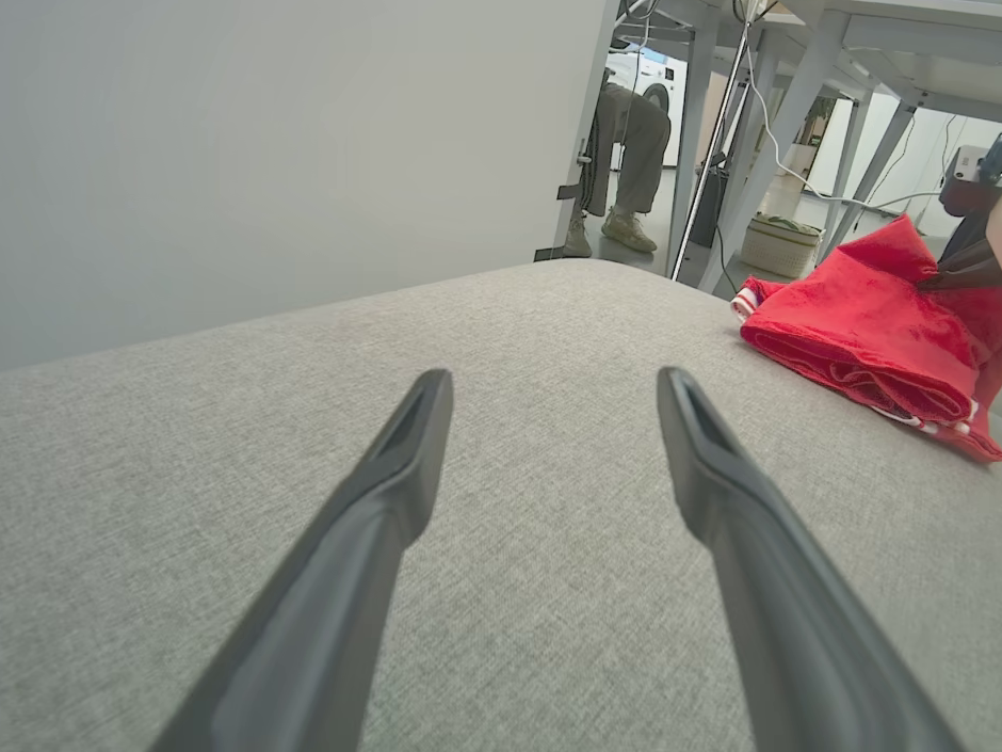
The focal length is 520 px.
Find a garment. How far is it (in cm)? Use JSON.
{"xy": [631, 124], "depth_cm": 181.6}
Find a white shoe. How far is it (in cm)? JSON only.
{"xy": [621, 227], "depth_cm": 202.2}
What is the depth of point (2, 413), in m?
0.19
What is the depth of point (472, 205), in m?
0.64
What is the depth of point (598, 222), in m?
2.06
